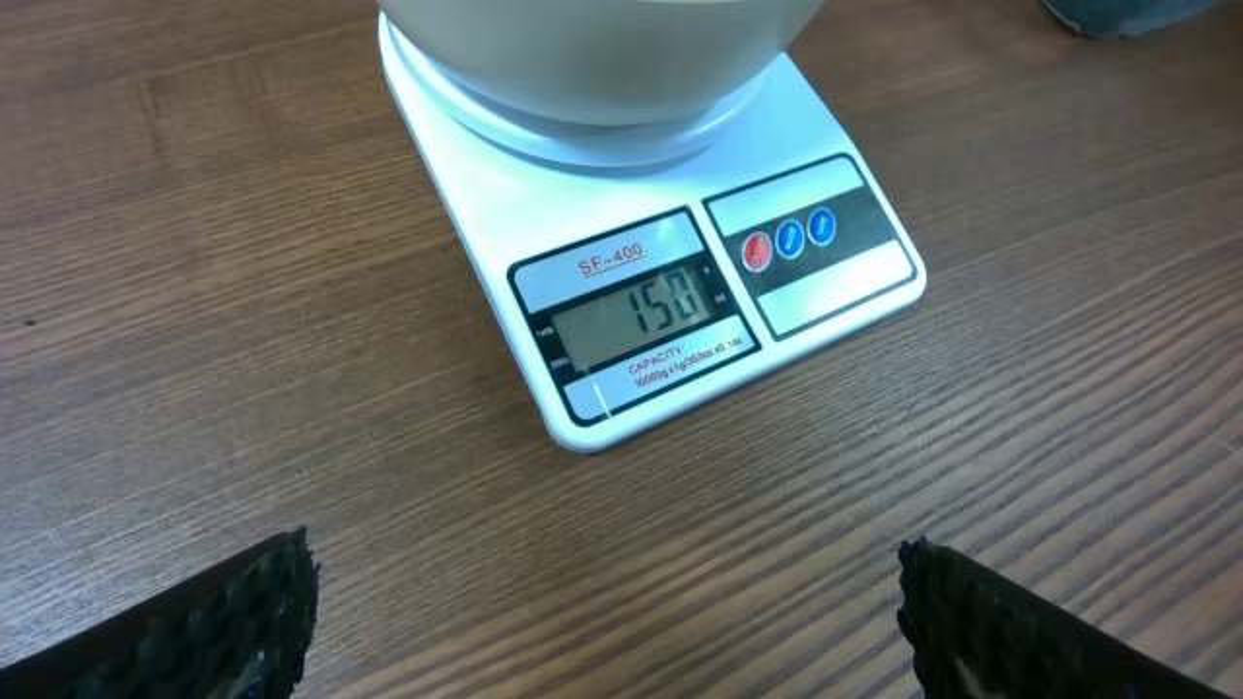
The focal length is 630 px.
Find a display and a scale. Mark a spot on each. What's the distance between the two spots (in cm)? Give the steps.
Display: at (645, 311), depth ≈ 20.1 cm
Scale: at (688, 245), depth ≈ 21.1 cm
Offset in the image plane ≈ 2.7 cm
Depth offset = 21.1 - 20.1 = 1.0 cm
Straight-line distance = √(offset in the image plane² + depth offset²) = √(2.7² + 1.0²) = 2.9 cm
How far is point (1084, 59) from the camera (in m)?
0.330
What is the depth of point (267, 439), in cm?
18.4
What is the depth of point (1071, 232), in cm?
27.8
